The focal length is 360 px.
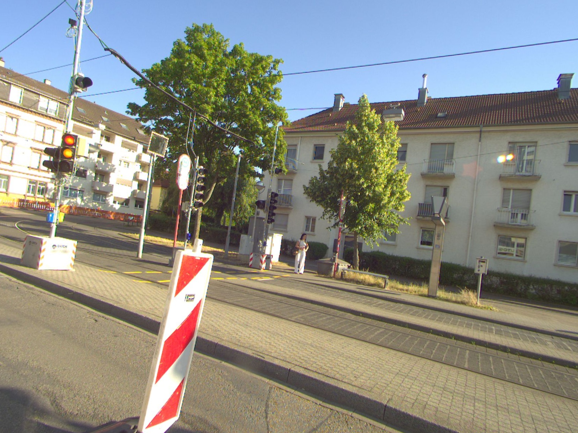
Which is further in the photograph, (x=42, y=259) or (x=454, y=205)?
(x=454, y=205)

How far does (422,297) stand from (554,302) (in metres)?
10.0

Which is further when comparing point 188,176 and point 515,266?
point 515,266

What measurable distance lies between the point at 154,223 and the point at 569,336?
29852 mm

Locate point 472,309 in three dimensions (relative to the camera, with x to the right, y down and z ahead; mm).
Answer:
(5895, 2896, 11621)

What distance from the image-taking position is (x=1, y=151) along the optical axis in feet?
130

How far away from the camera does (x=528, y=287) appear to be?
61.2 ft

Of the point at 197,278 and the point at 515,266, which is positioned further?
the point at 515,266

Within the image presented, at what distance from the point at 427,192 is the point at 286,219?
11.3m

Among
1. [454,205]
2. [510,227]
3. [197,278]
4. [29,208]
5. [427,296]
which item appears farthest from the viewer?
[29,208]

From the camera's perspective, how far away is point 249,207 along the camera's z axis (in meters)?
43.3

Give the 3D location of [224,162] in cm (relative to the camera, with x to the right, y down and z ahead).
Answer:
(-348, -278, 1902)

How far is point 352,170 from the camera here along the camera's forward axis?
14.0 meters

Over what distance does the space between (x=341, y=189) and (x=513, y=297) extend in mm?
11362

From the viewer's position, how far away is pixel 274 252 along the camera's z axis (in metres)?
18.5

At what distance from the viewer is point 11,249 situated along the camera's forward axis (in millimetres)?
9326

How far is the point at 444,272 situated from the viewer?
20.3 metres

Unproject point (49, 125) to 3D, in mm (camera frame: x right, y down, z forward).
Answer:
(-30021, -11002, 43785)

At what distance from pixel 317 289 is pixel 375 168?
5.08 metres

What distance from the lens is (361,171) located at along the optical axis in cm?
1449

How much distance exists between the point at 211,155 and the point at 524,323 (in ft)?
52.8

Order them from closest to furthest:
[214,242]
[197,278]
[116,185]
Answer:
[197,278] < [214,242] < [116,185]

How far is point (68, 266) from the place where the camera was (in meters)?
7.45
